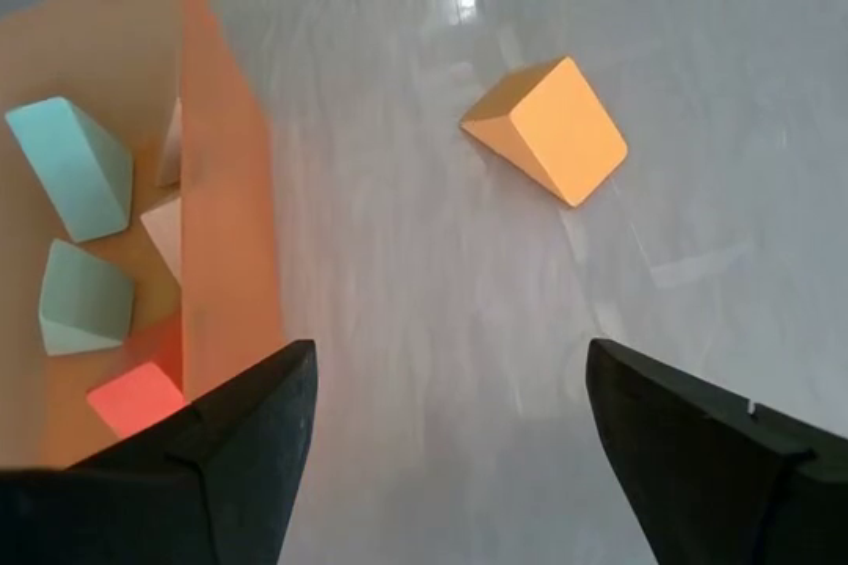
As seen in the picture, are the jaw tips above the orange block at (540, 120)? no
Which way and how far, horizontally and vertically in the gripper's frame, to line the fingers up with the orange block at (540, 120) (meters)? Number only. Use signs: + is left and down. -0.037, -0.047
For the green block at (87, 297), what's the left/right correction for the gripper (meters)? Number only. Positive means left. 0.124
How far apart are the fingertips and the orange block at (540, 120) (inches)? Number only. 3.9
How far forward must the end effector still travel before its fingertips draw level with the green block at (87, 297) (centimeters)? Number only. 7.8
